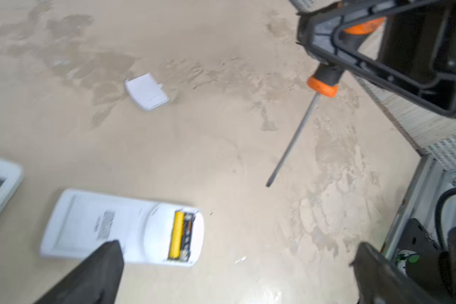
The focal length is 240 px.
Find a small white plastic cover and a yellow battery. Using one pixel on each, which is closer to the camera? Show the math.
Small white plastic cover: at (143, 88), depth ≈ 33.5 cm
Yellow battery: at (176, 234), depth ≈ 26.0 cm
Comparison: 26.0 < 33.5
Answer: yellow battery
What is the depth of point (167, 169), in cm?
30.2
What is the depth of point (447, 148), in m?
0.54
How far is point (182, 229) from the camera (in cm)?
26.4
